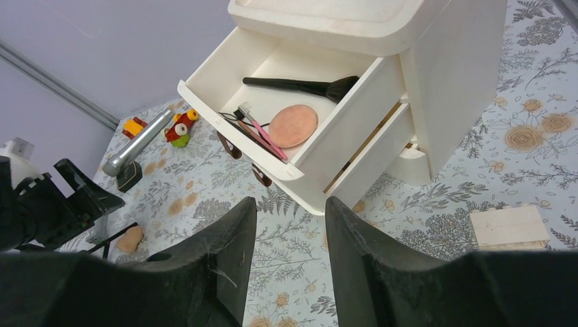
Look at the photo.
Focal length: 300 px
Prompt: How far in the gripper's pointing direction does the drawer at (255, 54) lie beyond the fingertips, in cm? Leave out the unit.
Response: 32.4

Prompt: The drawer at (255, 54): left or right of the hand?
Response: left

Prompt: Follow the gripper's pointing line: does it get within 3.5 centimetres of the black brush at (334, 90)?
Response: Nope.

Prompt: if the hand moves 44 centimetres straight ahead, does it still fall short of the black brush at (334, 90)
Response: Nope.

